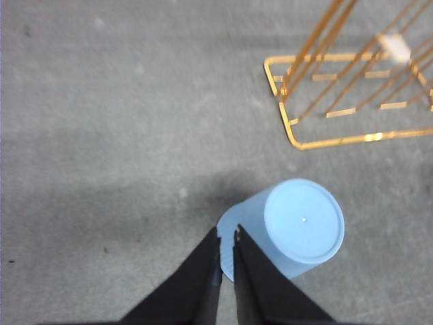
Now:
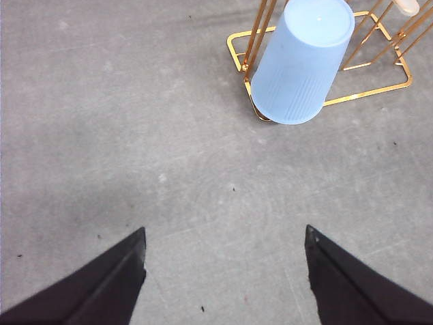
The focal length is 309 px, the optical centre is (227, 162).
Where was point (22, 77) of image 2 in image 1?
[47, 67]
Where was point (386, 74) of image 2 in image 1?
[419, 117]
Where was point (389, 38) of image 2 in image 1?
[425, 85]
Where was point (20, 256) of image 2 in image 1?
[12, 262]
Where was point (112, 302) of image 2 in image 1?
on the gripper
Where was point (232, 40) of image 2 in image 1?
[269, 63]
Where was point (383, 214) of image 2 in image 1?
[416, 263]
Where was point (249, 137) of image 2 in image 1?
[278, 162]
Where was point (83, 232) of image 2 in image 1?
[88, 242]
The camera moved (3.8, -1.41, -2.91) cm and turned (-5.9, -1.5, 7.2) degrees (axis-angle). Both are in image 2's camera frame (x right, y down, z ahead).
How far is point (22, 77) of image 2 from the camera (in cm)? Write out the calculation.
In image 1: (47, 67)
Lens distortion: small
Without the rotation = (47, 67) rotated by (5.9, 1.5, -7.2) degrees = (39, 56)
Parallax in y = 56 − 77 = -21 px
Pixels from centre = 56 − 162 = -106 px
Depth = (focal length × move down − pixels from centre × move ahead) ÷ parallax = (309 × (-1.41) − (-106) × (-2.91)) ÷ (-21) = (-435.69 − 308.46) ÷ (-21) = -744.15 ÷ (-21) = 35.4 cm
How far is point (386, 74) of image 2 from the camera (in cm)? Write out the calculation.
In image 1: (419, 117)
Lens distortion: small
Without the rotation = (419, 117) rotated by (5.9, 1.5, -7.2) degrees = (426, 57)
Parallax in x = 426 − 386 = 40 px
Pixels from centre = 426 − 227 = 199 px
Depth = (focal length × move right − pixels from centre × move ahead) ÷ parallax = (309 × 3.8 − 199 × (-2.91)) ÷ 40 = (1174.2 − (-579.09)) ÷ 40 = 1753.29 ÷ 40 = 43.8 cm
